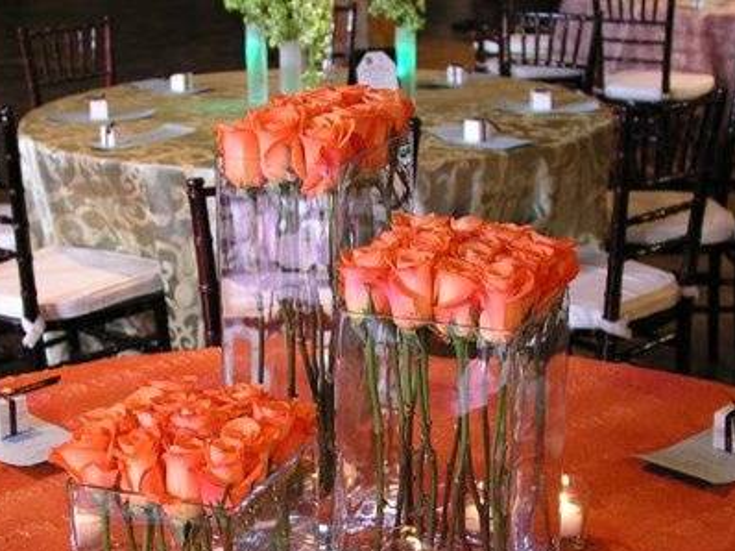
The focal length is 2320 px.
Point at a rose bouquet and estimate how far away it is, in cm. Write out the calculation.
Pixel: (300, 232)
Endpoints: (325, 550), (329, 87)
Span in pixels = √((329 - 325)² + (550 - 87)²) = 463 px
Actual span ≈ 43.6 cm
Depth = focal length · actual span / span in pixels = 2320 · 43.6 / 463 = 218.5 cm
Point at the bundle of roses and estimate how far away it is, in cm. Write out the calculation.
Pixel: (187, 442)
Endpoints: (52, 455), (313, 429)
Span in pixels = √((313 - 52)² + (455 - 429)²) = 262 px
Actual span ≈ 21.6 cm
Depth = focal length · actual span / span in pixels = 2320 · 21.6 / 262 = 191.3 cm
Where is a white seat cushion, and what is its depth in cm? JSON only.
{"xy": [63, 283], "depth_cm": 413.6}
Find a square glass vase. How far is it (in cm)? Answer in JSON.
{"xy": [447, 485], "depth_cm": 200.0}
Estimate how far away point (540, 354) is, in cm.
195.1
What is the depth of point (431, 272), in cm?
189.1
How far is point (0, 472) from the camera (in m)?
2.389
